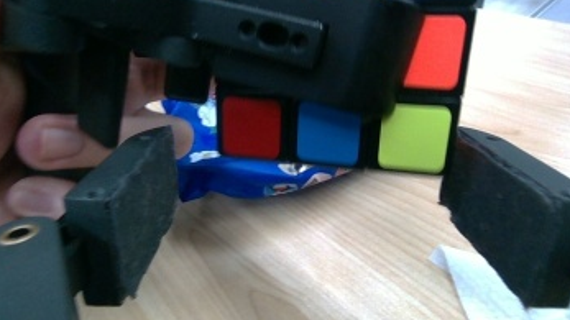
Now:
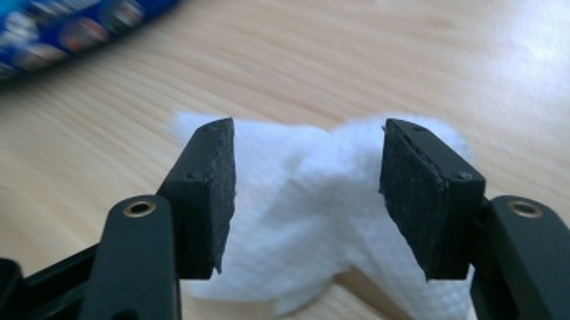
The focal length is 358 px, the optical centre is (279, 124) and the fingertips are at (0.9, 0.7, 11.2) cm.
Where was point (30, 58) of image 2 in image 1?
[312, 181]
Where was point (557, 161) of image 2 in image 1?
out of view
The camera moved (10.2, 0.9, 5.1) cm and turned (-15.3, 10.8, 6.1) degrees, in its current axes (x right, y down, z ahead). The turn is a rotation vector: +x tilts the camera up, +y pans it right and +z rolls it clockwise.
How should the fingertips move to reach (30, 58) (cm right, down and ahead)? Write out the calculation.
Match in image 1: (312, 181)
Lens distortion: small
Corrected for the turn = (312, 181) rotated by (15.3, -10.8, -6.1) degrees = (245, 84)
Shift in x = 245 − 30 = 215 px
Pixels from centre = 245 − 279 = -34 px
Depth = (focal length × move right − pixels from centre × move ahead) / shift = (358 × 10.2 − (-34) × 5.1) / 215 = (3651.6 − (-173.4)) / 215 = 3825 / 215 = 17.8 cm
Right of the camera = (x − centre x) × depth / focal length = (30 − 279) × 17.8 / 358 = -12.4 cm
Down from the camera = (y − centre y) × depth / focal length = (58 − 124) × 17.8 / 358 = -3.3 cm
From the fingertips = (right, down, depth) − fingertips = (-12.4, -3.3, 17.8) − (0.9, 0.7, 11.2) = (-13.3, -4.0, 6.6) cm
Is that point where the fingertips would close? no
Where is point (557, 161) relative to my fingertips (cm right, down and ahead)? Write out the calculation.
Match in image 1: out of view, so can't triangulate
Depth ≈ 14.9 cm
Right of the camera = (x − centre x) × depth / focal length = (557 − 279) × 14.9 / 358 = 11.6 cm
Down from the camera = (y − centre y) × depth / focal length = (161 − 124) × 14.9 / 358 = 1.5 cm
From the fingertips = (right, down, depth) − fingertips = (11.6, 1.5, 14.9) − (0.9, 0.7, 11.2) = (10.7, 0.8, 3.7) cm
Is that point where the fingertips would close? no
